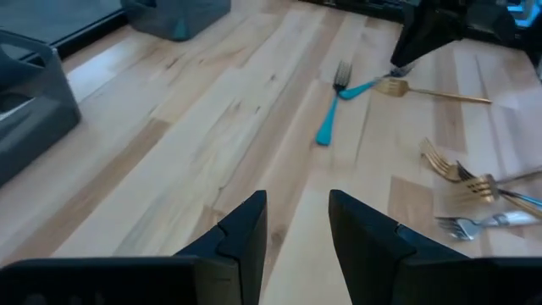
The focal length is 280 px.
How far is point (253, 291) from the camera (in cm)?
7.4
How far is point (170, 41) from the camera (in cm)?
46.3
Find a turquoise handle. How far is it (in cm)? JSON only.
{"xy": [326, 128], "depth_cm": 35.0}
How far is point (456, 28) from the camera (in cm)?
33.1
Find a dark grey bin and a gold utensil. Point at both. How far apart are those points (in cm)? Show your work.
Dark grey bin: pixel (40, 114), depth ≈ 27.4 cm
Gold utensil: pixel (445, 168), depth ≈ 32.0 cm
Offset across the image ≈ 44.0 cm
Depth offset = 32.0 − 27.4 = 4.6 cm
Distance = √(offset across the image² + depth offset²) = √(44.0² + 4.6²) = 44.2 cm
